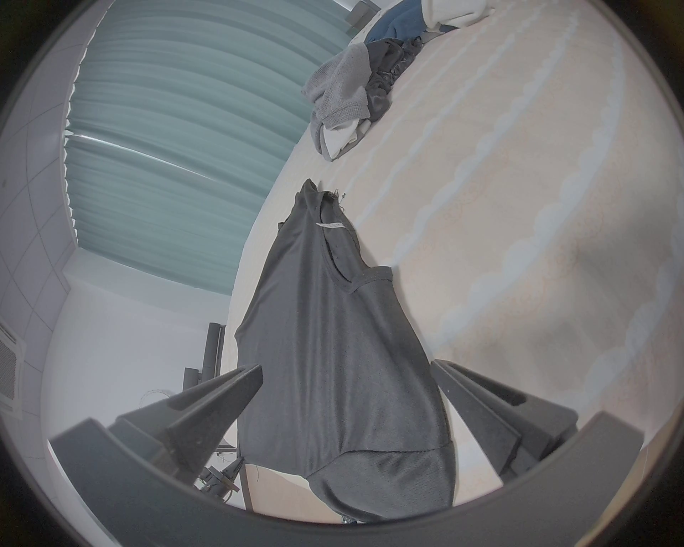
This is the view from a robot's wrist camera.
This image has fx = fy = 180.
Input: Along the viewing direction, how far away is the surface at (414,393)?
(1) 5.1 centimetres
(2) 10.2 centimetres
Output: 2
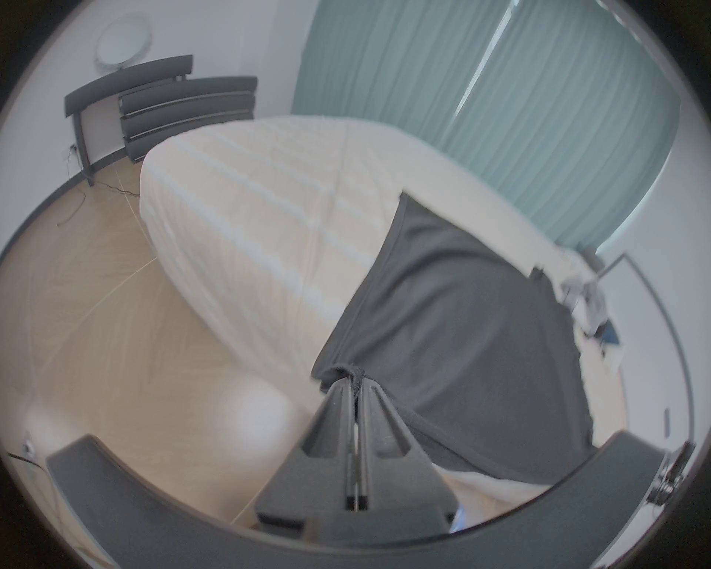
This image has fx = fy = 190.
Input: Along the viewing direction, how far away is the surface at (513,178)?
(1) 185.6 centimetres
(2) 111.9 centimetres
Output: 2
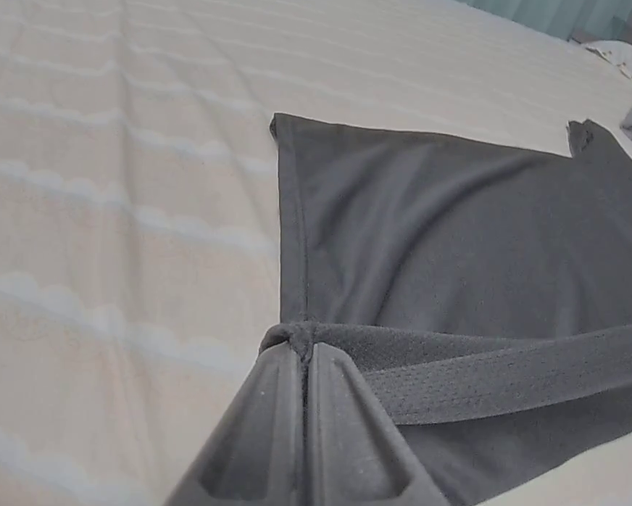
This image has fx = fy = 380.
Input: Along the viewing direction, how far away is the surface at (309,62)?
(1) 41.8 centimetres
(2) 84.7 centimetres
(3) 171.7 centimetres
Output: 1
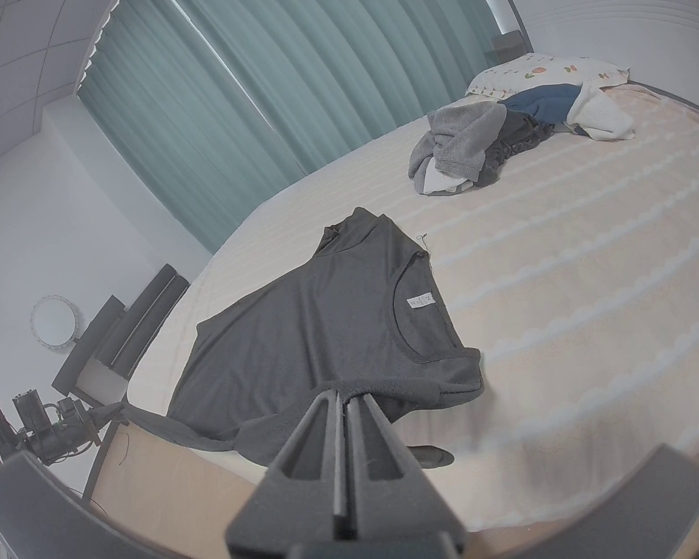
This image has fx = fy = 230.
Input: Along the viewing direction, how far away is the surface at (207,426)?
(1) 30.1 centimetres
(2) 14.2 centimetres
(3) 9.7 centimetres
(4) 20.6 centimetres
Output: 1
